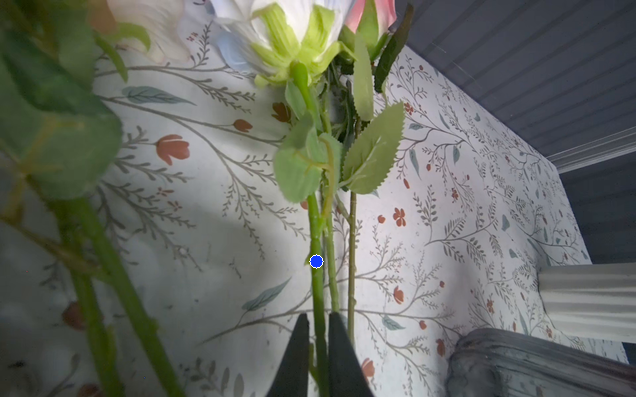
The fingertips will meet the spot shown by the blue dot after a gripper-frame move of 0 millimeters right, 16 millimeters up and 20 millimeters forward.
